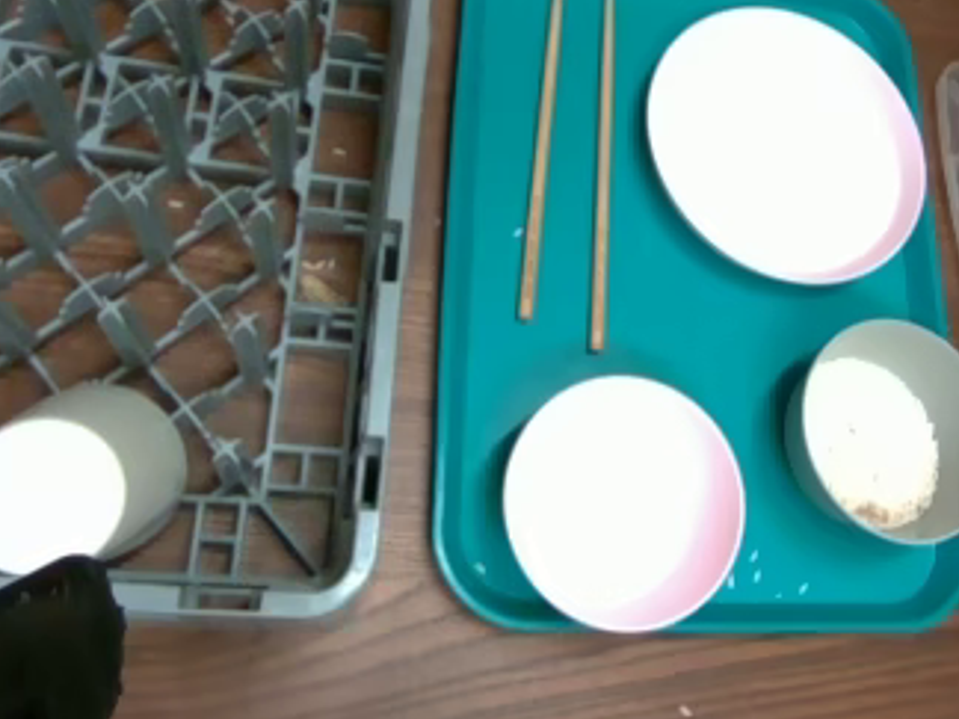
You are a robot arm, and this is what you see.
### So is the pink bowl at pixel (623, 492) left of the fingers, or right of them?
The pink bowl at pixel (623, 492)? right.

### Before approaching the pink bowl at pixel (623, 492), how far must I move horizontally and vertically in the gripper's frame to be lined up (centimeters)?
Shift 2.0 cm to the right and 24.0 cm down.

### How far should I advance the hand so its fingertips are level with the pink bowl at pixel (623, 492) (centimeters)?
31.2 cm along the approach axis.

